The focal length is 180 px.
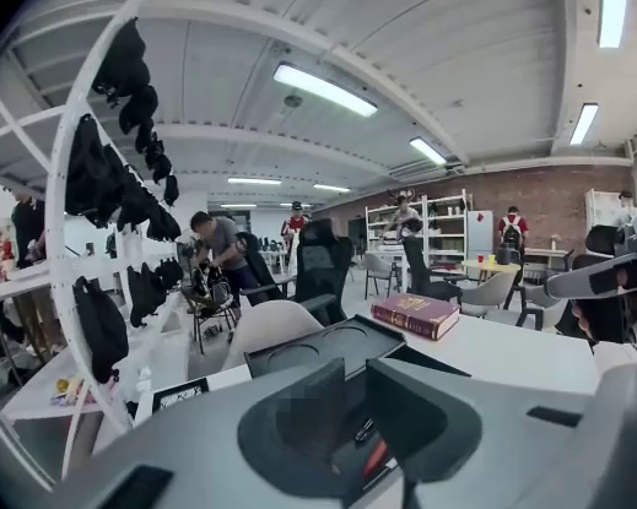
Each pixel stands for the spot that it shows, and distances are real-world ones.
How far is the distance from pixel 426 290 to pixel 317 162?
358.7cm

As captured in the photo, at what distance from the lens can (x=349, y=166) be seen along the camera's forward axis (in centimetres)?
414.9

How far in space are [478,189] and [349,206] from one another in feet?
11.77

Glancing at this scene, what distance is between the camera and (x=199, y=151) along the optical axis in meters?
2.88

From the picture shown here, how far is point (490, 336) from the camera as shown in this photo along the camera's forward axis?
11.84 inches

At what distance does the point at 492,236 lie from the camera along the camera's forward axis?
2.80 m

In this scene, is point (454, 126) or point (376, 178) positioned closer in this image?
point (454, 126)

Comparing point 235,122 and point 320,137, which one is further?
point 320,137

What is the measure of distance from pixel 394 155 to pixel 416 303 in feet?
13.64

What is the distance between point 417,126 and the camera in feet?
8.12

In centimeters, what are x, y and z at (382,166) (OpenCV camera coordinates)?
(152.6, -224.9, 424.5)

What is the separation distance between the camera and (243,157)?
3.43m

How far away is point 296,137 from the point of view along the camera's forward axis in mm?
3044

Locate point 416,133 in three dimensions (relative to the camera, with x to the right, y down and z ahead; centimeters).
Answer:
(162.0, -218.3, 266.0)

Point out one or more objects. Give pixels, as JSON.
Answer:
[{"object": "red pen", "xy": [376, 456]}]

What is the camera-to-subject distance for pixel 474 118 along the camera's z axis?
6.182 ft

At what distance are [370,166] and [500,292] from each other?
12.955 feet
